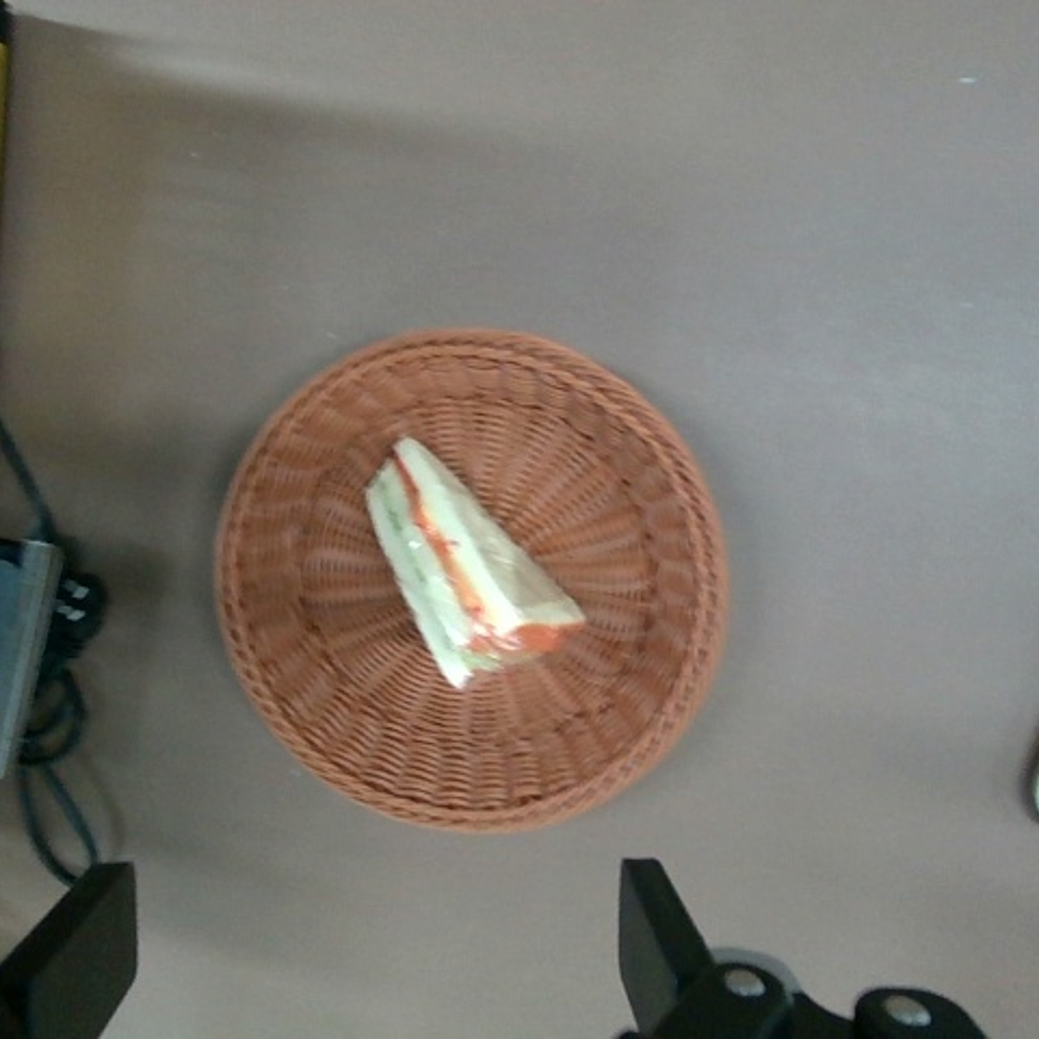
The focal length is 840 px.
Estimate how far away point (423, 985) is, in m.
0.575
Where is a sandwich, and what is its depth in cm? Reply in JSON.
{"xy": [462, 572], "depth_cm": 42.1}
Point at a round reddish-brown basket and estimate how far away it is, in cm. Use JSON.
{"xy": [262, 630], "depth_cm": 50.4}
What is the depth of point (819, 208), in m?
0.471
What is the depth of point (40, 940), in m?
0.113
